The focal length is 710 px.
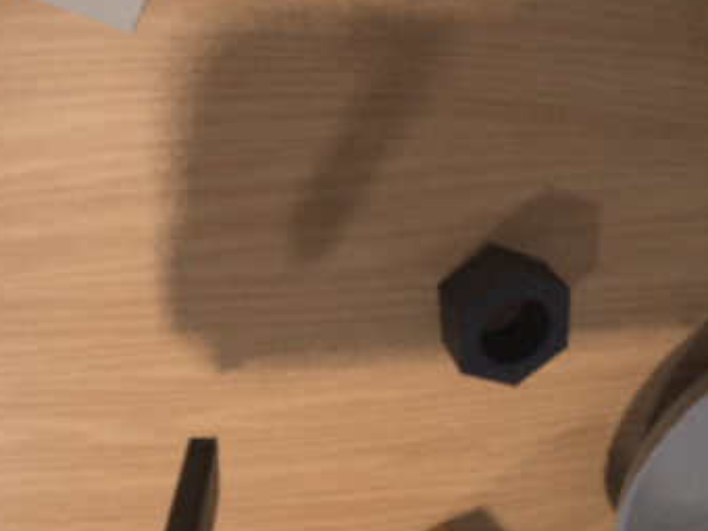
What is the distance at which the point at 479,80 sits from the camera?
0.440ft

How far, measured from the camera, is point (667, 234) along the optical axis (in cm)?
16.1

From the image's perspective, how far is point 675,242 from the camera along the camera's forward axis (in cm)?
16.2

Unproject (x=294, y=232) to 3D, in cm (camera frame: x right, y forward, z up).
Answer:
(-1.2, 14.0, 0.7)

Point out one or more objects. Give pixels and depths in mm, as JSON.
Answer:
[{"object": "nut", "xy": [515, 338], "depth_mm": 157}, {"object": "bowl", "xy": [698, 463], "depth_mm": 198}]

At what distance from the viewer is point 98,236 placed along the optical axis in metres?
0.131

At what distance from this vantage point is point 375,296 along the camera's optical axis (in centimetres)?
15.1

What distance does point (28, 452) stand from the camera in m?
0.150

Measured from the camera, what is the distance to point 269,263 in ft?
0.467

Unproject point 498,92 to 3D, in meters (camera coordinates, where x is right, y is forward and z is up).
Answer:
(0.029, 0.136, 0.034)

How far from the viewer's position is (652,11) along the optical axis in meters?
0.134
